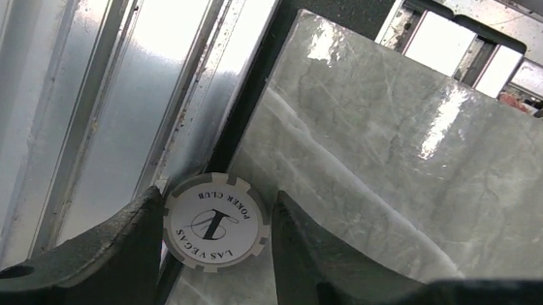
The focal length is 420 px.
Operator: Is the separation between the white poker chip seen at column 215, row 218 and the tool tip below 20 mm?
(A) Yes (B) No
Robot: (A)
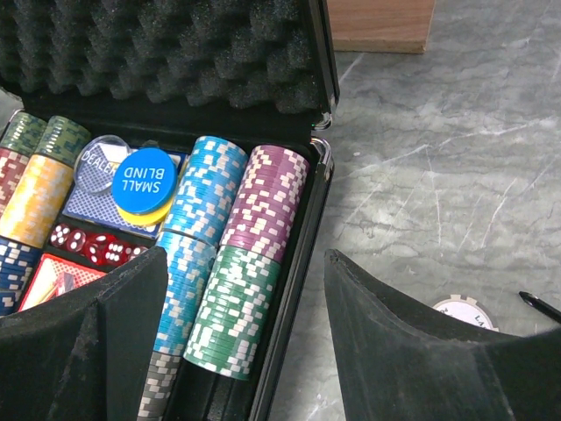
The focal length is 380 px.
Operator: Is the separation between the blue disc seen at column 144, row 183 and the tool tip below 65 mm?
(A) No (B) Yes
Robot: (A)
